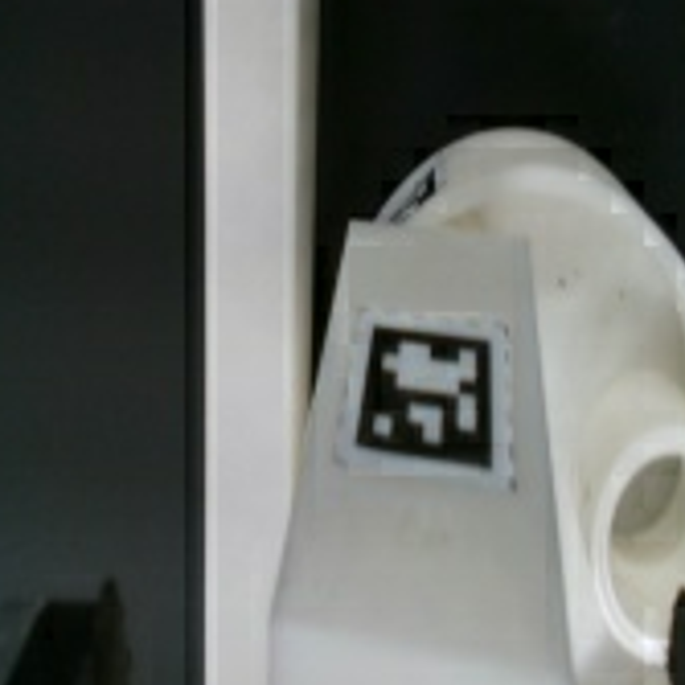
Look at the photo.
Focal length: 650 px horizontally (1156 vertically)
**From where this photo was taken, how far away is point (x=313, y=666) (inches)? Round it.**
3

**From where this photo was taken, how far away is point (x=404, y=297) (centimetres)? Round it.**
12

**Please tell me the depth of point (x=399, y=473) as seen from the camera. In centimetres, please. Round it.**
9

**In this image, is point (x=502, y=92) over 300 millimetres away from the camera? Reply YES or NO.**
NO

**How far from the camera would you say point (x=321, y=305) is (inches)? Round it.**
7

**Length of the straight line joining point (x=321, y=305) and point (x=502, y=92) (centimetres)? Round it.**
6

